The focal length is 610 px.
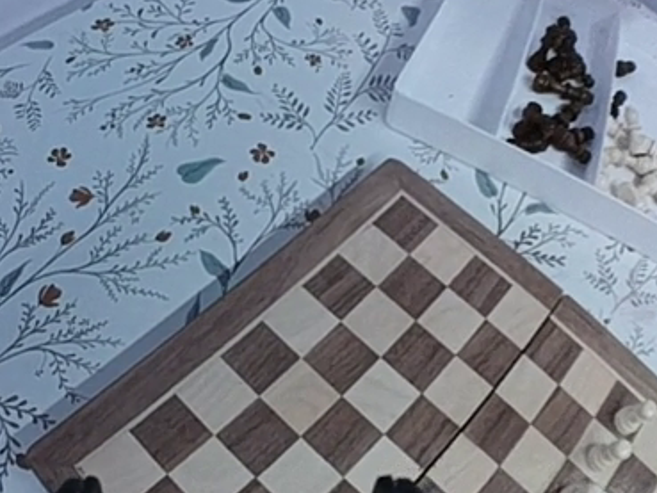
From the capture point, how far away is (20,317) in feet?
1.067

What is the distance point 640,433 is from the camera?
320 mm

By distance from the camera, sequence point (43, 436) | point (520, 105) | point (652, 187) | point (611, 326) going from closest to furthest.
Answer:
point (43, 436) → point (611, 326) → point (652, 187) → point (520, 105)

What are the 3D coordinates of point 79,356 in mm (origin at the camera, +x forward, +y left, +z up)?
(321, 140, -65)

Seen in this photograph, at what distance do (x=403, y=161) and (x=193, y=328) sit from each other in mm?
197

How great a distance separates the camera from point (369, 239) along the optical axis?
36.1 centimetres

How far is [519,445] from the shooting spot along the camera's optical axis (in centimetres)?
30.7

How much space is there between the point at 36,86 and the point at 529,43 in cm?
41.1

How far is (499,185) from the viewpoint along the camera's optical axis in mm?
429

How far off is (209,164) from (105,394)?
0.579 ft

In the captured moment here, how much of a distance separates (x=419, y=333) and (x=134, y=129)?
241 mm

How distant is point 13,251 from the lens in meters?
0.345

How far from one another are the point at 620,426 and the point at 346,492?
16.3 cm

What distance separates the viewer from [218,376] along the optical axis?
304 mm

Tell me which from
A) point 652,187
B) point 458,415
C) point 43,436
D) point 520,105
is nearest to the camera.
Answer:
point 43,436

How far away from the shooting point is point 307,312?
1.084 feet

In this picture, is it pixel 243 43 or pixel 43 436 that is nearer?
pixel 43 436

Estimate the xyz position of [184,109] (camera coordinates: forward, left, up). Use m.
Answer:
(0.425, 0.104, 0.100)

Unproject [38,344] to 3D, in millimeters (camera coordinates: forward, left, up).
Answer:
(319, 165, -59)

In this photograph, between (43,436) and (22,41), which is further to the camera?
(22,41)

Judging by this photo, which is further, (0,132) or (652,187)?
(652,187)

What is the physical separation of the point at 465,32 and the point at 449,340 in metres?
0.305

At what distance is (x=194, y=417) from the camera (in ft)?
0.956
